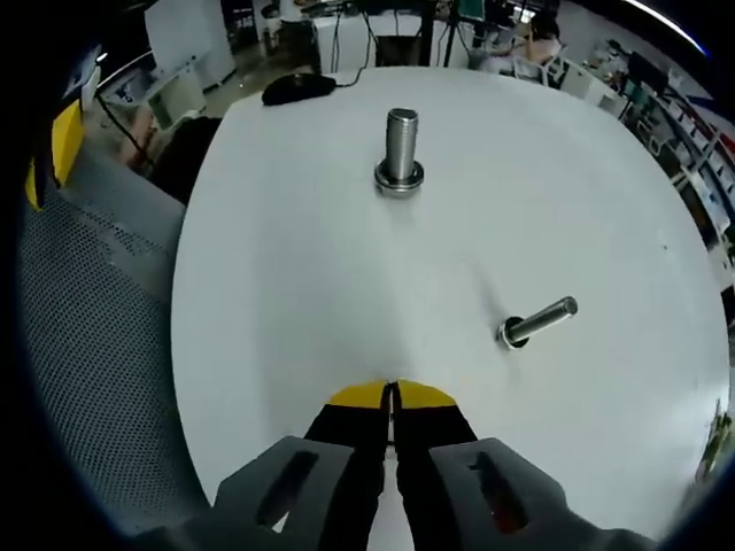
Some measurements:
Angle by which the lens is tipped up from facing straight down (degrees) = 25
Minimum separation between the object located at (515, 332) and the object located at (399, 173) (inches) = 4.1
